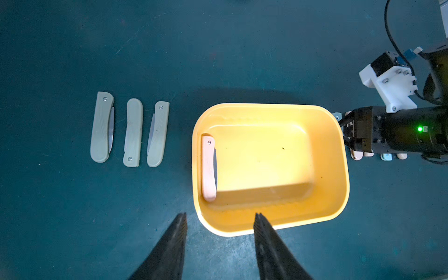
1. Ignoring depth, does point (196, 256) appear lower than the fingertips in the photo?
Yes.
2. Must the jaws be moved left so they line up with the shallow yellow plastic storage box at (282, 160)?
No
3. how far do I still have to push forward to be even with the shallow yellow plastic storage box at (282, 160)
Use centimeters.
17.5 centimeters or so.
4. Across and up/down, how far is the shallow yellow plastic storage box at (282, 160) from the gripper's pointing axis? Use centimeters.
Shift 11.1 centimeters right and 7.9 centimeters down.
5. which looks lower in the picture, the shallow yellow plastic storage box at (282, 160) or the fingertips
In the picture, the fingertips appear lower than the shallow yellow plastic storage box at (282, 160).
